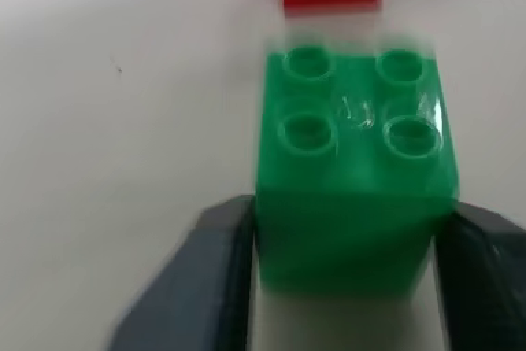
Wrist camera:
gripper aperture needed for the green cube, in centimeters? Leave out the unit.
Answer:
3.2
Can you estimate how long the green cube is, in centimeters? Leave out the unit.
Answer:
4.6
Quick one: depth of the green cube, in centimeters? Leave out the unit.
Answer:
8.6
